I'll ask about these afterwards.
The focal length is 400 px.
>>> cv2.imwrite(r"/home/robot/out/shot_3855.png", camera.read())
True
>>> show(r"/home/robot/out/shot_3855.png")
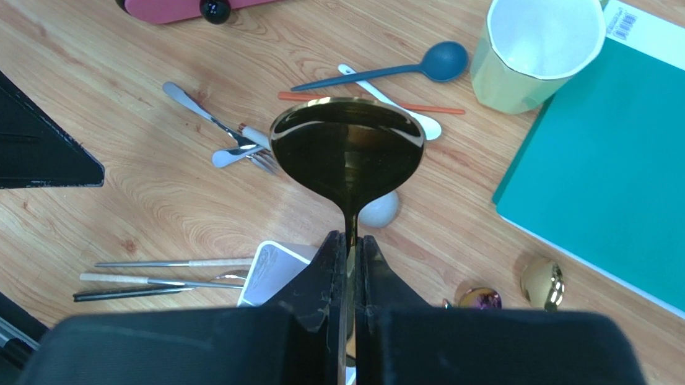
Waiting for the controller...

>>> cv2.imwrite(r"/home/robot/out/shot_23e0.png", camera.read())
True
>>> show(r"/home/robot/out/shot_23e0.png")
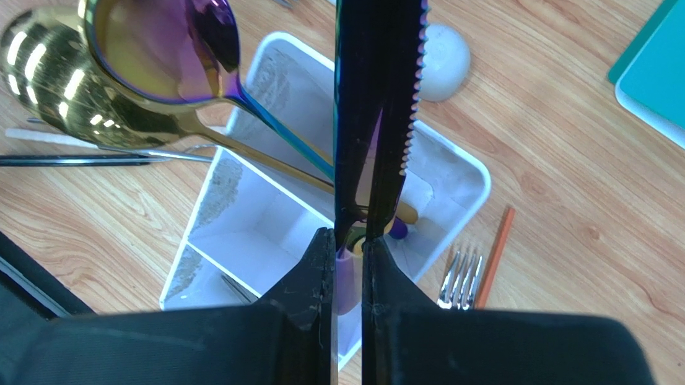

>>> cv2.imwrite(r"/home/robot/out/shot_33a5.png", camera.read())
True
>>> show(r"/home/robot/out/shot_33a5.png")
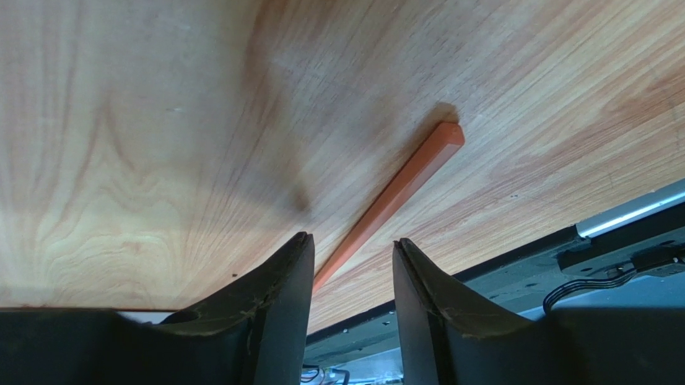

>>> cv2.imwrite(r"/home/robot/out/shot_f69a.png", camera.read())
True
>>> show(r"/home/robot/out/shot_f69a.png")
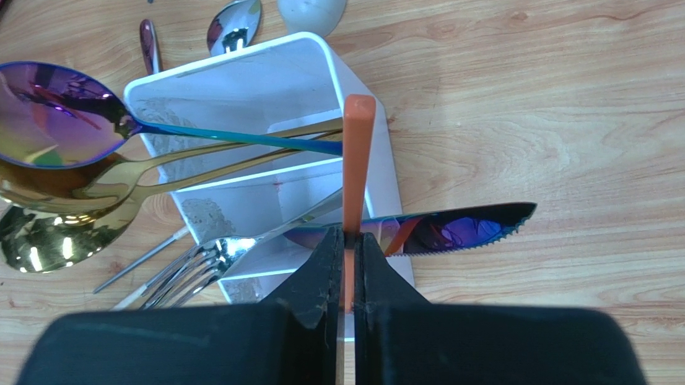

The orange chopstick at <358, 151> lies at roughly 8.9 cm from the camera.
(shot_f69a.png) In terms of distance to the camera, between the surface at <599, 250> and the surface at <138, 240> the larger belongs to the surface at <138, 240>.
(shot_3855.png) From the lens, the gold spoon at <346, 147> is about 11.1 cm away.
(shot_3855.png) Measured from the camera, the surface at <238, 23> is 43.7 cm away.
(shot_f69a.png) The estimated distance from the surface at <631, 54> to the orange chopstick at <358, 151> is 24.0 cm.
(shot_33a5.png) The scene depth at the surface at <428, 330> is 7.7 cm.
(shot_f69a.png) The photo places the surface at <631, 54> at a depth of 23.7 cm.
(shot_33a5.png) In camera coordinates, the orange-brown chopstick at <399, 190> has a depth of 12.7 cm.
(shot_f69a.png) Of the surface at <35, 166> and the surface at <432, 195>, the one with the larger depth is the surface at <432, 195>.
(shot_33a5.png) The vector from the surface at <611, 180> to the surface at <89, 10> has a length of 16.4 cm.
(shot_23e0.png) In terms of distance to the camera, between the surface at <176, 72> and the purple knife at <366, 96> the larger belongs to the surface at <176, 72>.
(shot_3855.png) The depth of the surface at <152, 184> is 42.6 cm.
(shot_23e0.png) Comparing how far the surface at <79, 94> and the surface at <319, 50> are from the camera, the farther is the surface at <319, 50>.
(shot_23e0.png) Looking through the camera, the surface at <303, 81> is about 18.6 cm away.
